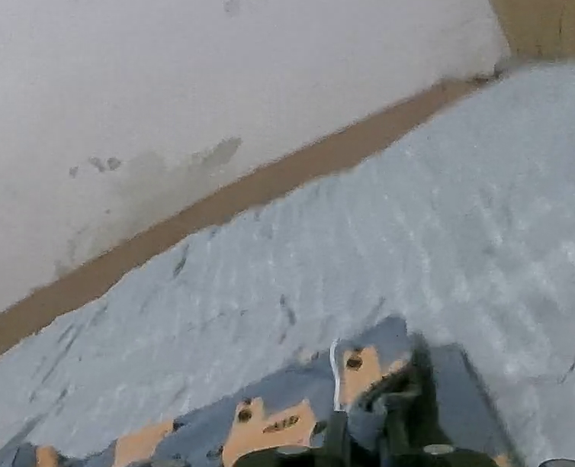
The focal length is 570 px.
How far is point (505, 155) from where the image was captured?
42.1 centimetres

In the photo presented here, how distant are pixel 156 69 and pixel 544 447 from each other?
1.424 meters

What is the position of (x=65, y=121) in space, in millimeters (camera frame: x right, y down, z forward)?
(-615, -313, 1476)

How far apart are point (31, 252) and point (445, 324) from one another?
159.0cm

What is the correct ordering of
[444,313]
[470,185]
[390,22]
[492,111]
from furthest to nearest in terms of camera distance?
[390,22] > [492,111] > [470,185] > [444,313]

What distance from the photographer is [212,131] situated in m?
1.467

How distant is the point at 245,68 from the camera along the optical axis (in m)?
1.411

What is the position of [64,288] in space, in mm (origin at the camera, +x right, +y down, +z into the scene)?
(-574, 128, 1387)

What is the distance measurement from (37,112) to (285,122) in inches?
27.44

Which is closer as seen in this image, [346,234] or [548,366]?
[548,366]

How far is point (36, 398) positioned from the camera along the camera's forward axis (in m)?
0.502

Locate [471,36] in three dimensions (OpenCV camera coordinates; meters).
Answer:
(0.449, -0.508, 1.338)

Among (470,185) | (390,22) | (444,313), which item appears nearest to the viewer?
(444,313)

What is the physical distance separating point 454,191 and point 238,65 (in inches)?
43.30

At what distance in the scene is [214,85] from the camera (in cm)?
142.8

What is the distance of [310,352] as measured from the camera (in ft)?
0.997

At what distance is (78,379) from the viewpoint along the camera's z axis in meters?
0.478

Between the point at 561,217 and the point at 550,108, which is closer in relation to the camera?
the point at 561,217

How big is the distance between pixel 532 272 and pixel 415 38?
1225 millimetres

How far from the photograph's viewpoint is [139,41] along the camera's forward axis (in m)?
1.403

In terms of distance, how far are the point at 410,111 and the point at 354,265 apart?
0.841m

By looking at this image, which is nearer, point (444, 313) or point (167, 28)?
point (444, 313)

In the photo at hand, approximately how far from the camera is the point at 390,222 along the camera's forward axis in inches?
16.63
